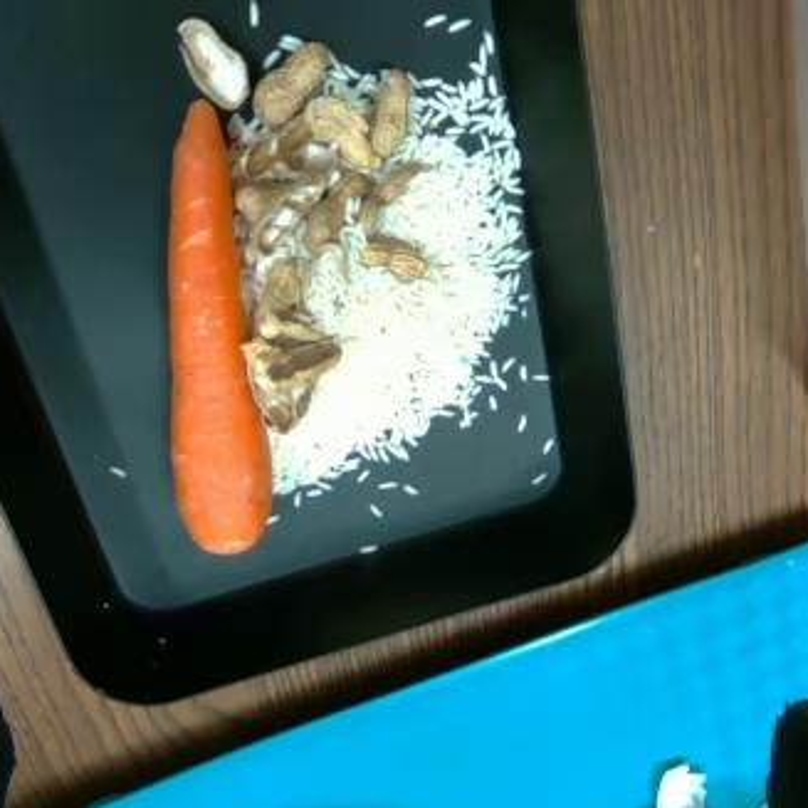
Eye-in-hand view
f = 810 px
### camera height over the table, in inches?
around 10.4in

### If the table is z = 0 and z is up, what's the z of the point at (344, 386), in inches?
around 0.7in

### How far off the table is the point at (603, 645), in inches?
around 0.0in

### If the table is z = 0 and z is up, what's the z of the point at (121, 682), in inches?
around 1.3in

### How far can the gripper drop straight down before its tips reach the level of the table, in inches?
around 7.4in

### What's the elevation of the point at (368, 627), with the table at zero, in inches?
around 1.2in

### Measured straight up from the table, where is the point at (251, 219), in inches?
around 0.7in

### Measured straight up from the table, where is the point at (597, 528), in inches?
around 1.1in

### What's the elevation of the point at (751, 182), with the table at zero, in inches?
around 0.0in

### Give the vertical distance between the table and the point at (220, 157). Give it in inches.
around 0.6in

